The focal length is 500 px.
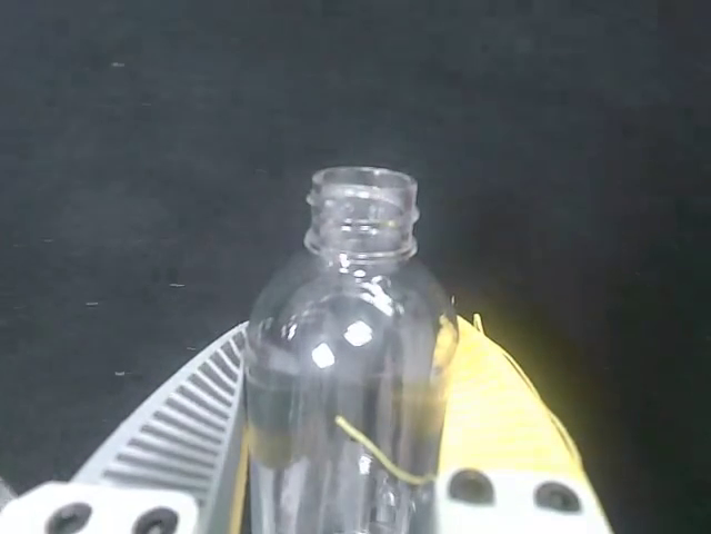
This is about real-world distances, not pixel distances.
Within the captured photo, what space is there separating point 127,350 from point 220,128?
0.082 m

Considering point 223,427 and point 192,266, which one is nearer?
point 223,427

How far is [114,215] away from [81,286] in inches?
1.09

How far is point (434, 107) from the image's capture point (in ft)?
0.502

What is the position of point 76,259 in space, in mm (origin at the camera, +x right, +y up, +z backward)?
(-90, 0, -173)

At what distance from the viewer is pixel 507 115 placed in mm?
151

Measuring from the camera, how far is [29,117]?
0.168m

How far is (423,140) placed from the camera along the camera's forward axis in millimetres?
155

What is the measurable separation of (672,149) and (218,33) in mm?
140

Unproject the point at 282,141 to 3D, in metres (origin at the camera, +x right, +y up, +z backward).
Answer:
(-0.019, 0.037, -0.160)

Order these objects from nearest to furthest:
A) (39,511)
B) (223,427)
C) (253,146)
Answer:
(39,511)
(223,427)
(253,146)

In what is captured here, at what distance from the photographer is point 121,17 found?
0.161m

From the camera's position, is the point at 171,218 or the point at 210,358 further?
the point at 171,218

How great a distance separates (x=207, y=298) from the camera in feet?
0.556

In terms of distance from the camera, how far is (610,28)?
0.144 metres

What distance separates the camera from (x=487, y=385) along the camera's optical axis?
103mm

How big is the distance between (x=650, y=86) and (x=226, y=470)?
0.490 feet
